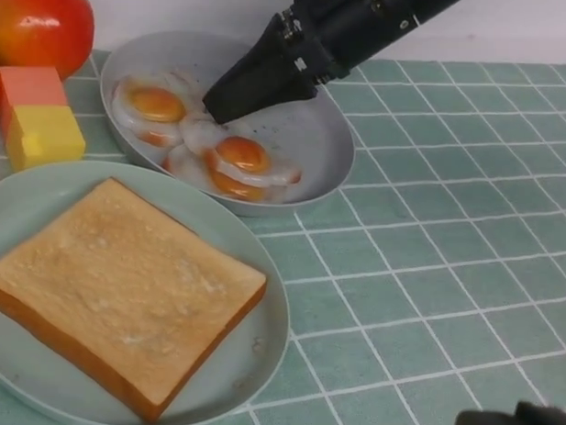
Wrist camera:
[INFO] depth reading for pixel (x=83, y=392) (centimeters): 42.6
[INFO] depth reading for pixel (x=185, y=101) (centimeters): 63.3
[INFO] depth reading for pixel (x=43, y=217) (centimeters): 50.2
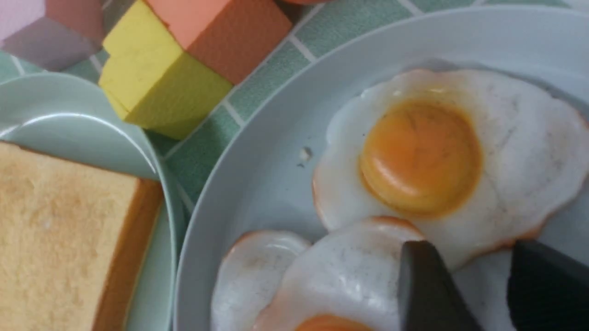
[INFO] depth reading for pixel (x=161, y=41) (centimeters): 15.2
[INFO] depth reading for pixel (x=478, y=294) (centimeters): 13.0
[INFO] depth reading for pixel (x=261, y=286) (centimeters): 15.2
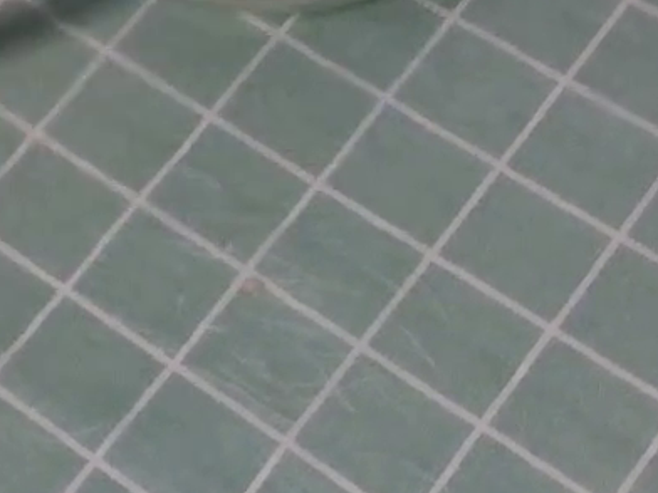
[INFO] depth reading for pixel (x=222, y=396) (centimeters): 49.7
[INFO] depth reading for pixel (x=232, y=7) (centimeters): 56.1
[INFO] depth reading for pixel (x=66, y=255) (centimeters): 52.8
